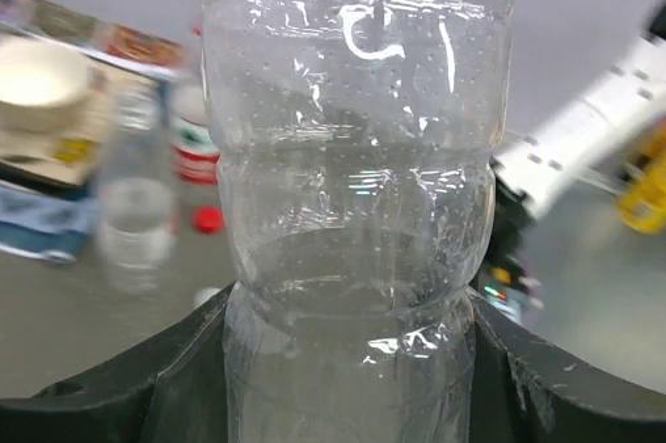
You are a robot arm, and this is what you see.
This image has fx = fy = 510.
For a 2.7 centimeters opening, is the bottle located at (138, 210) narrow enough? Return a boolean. False
